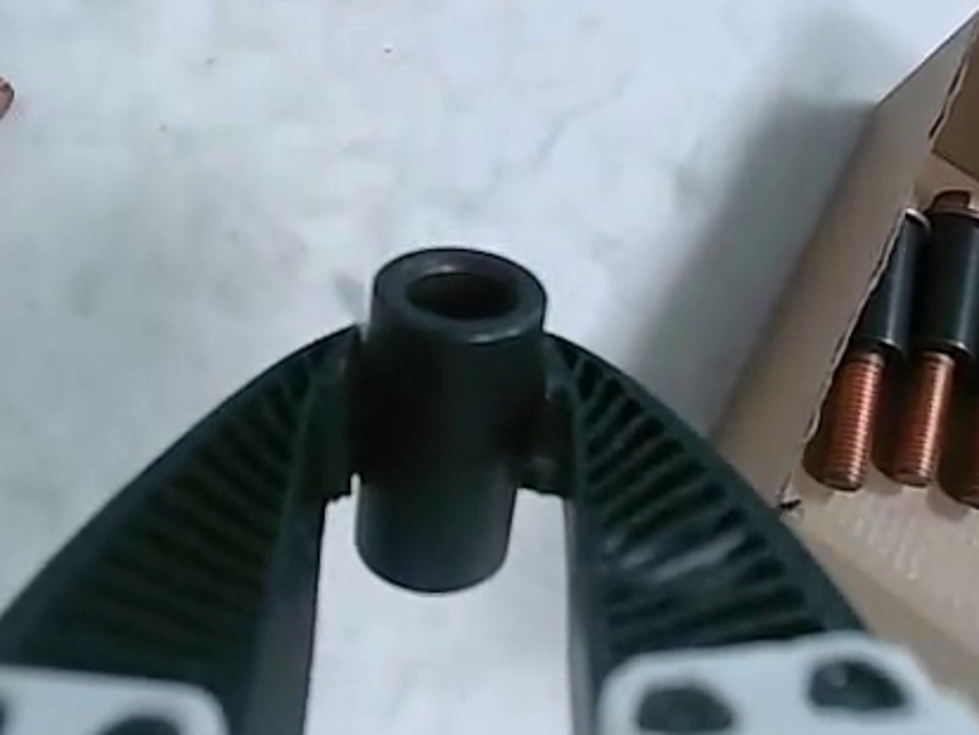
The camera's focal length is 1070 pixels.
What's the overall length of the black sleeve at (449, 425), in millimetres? 41mm.
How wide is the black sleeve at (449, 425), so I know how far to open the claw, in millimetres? 26mm.
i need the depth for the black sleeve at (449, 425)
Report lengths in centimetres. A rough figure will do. 12cm.
